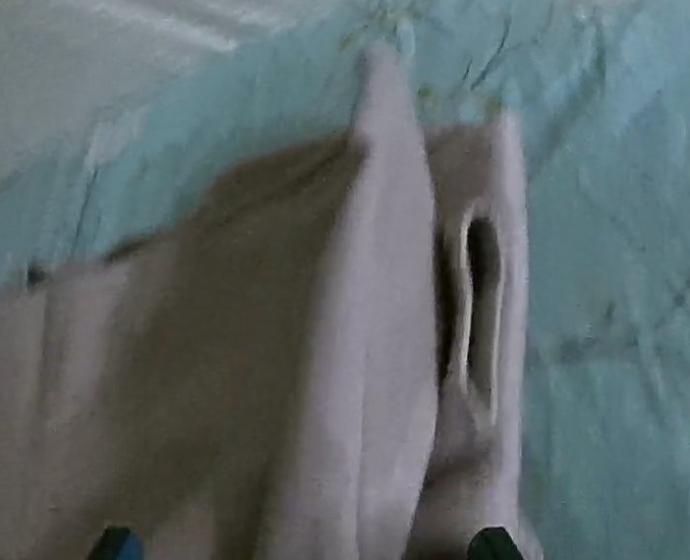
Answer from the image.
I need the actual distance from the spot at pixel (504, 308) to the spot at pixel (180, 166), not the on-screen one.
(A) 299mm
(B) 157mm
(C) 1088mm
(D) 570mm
(A)

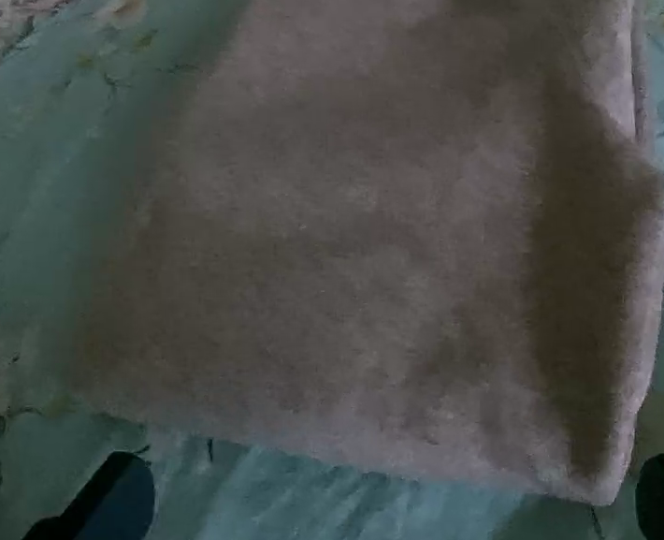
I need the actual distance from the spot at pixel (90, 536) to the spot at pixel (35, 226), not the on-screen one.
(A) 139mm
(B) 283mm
(B)

